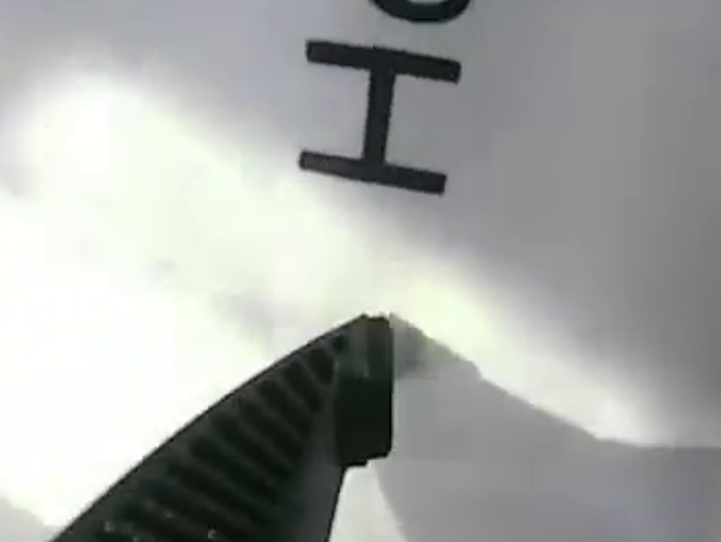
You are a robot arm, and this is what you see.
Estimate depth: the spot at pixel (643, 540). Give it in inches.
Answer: About 6.1 inches from the camera.
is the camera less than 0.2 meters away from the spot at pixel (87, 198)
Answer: yes
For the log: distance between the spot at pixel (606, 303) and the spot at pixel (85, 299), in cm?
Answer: It comes to 7.7 centimeters.
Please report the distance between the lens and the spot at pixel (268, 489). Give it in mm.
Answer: The spot at pixel (268, 489) sits about 102 millimeters away.
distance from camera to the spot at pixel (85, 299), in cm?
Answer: The depth is 14.4 centimeters.
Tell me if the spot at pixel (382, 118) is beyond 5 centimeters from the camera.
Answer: yes
